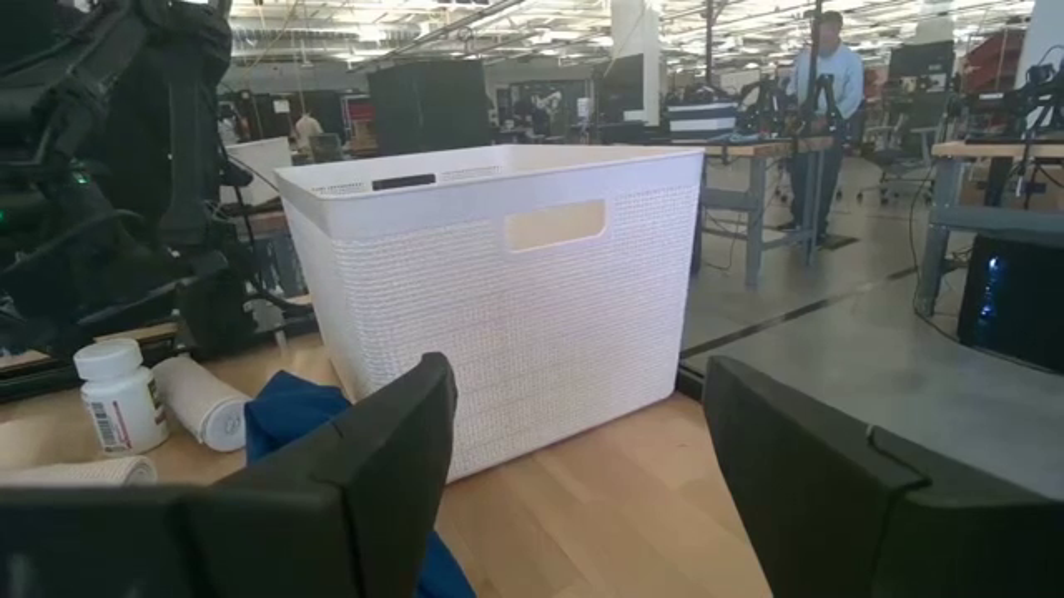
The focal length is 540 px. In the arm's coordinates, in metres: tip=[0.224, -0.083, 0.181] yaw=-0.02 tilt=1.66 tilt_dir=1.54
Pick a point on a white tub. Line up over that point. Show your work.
White tub: at (501, 299)
Spot straight below the gripper: below the picture
Gap right in the picture ≈ -0.035 m
Gap up in the picture ≈ 0.240 m
Picture right, in the arm's axes = (cos(yaw), sin(yaw)) = (cos(-0.02), sin(-0.02)) = (1.000, -0.020)
Picture up, in the arm's axes = (-sin(yaw), cos(yaw)) = (0.020, 1.000)
Move = gap right · picture right + gap up · picture up = -0.035 · (1.000, -0.020) + 0.240 · (0.020, 1.000) = (-0.030, 0.241) m
Target = tip + move = (0.224, -0.083) + (-0.030, 0.241) = (0.194, 0.158) m
Distance to move = √((-0.030)² + 0.241²) = 0.243 m
Lined up before the move (within 0.02 m)? 0.243 ≥ 0.02, so no
